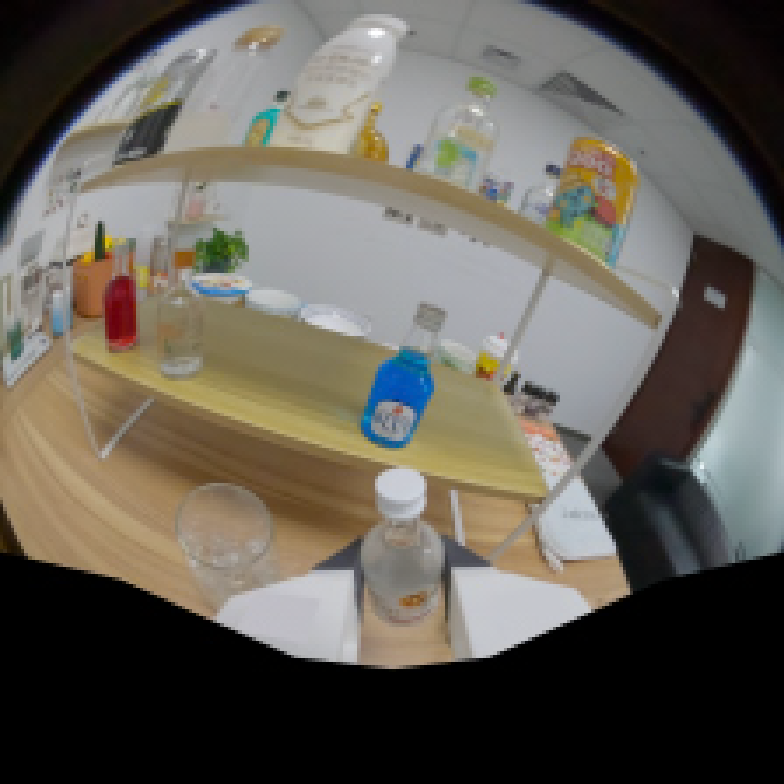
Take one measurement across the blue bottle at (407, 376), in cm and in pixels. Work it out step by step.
Physical size ≈ 9.7 cm
Endpoints: (378, 443), (437, 309)
Size in the image = √((437 − 378)² + (443 − 309)²) = 146 px
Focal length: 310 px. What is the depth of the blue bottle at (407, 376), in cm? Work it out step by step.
Depth = focal length × physical size ÷ size in the image = 310 × 9.7 ÷ 146 = 20.6 cm
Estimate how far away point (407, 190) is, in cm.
11.7
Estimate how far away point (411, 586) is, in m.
0.100
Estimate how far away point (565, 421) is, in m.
2.425
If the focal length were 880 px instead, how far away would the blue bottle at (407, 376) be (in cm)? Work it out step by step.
Depth = focal length × physical size ÷ size in the image = 880 × 9.7 ÷ 146 = 58.5 cm
